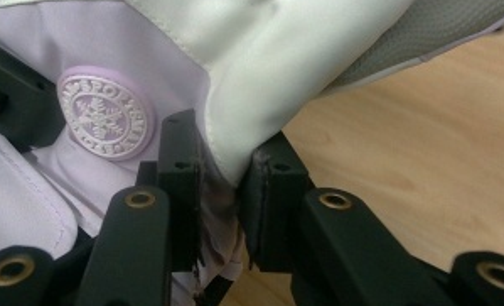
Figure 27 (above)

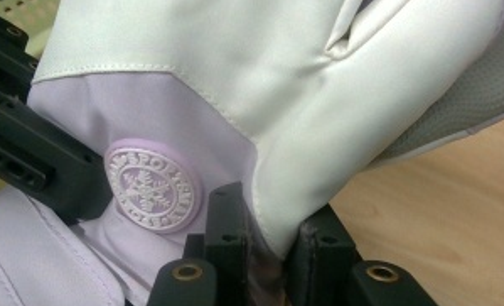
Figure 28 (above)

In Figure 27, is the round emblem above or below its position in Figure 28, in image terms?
above
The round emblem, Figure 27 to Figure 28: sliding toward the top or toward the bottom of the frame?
toward the bottom
